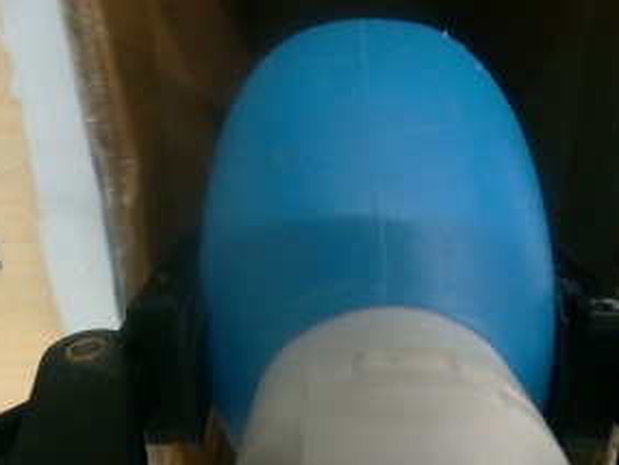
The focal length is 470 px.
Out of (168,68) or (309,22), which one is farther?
(309,22)

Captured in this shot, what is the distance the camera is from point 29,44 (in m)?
0.232

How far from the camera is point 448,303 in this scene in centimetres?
6.9

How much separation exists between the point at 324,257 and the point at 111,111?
4.5 cm

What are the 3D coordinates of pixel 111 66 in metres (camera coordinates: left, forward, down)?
(0.034, 0.079, -0.028)

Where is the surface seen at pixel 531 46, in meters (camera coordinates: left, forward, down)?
(-0.060, 0.126, -0.050)

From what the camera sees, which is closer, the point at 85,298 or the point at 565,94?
the point at 565,94

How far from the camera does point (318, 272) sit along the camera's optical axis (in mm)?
70

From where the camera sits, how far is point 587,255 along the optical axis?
8.2 centimetres

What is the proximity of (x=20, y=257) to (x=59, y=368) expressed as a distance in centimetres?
26.5

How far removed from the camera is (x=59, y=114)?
24.6 cm

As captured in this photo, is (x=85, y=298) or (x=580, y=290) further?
(x=85, y=298)

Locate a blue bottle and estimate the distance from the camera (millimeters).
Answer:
(374, 183), 71 millimeters

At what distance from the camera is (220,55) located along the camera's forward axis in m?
0.154

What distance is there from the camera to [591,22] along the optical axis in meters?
0.095

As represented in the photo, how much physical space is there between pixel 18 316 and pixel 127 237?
0.873 ft

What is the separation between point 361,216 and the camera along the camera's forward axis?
0.230ft

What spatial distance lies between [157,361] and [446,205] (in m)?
0.050
